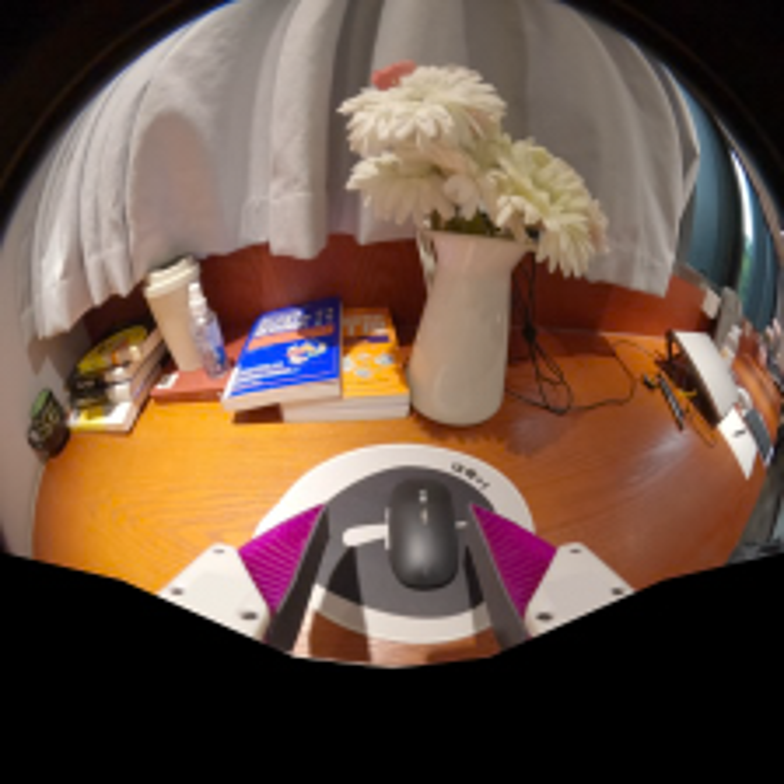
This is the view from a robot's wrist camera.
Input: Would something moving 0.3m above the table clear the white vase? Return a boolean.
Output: True
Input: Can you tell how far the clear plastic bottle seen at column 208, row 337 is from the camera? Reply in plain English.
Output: From the viewpoint of this photo, the clear plastic bottle seen at column 208, row 337 is 0.338m away.
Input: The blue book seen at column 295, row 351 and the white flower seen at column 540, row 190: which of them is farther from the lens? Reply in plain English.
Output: Of the blue book seen at column 295, row 351 and the white flower seen at column 540, row 190, the more remote from the camera is the blue book.
